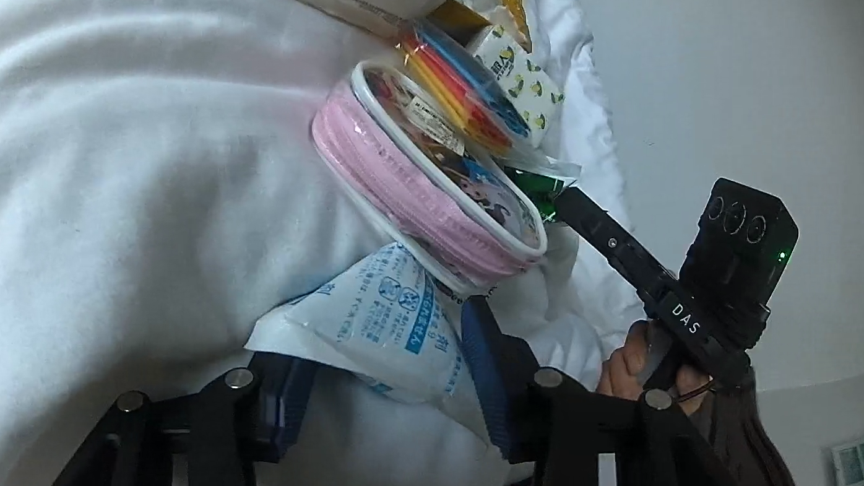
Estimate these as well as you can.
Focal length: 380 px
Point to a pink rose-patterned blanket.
There isn't a pink rose-patterned blanket in this view.
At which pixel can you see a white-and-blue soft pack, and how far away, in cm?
(390, 334), 10 centimetres
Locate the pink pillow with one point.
There isn't a pink pillow in this view.
